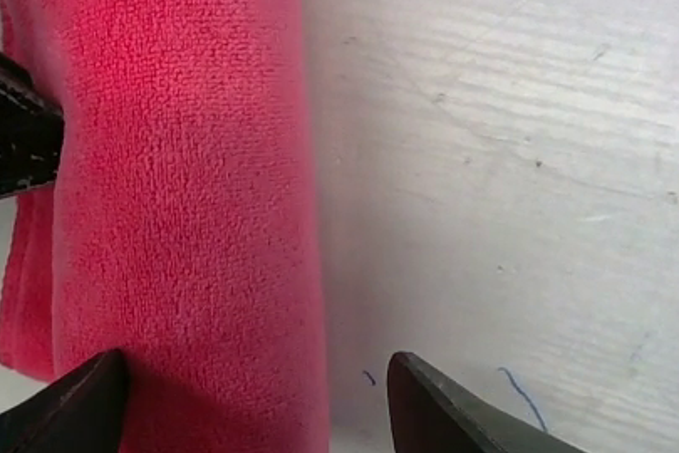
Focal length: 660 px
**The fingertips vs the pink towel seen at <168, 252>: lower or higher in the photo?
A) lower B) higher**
A

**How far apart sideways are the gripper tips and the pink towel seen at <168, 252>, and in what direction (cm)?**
1.9 cm left.

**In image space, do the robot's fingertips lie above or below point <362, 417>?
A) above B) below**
A

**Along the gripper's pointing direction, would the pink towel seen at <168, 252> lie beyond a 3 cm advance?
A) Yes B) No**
B

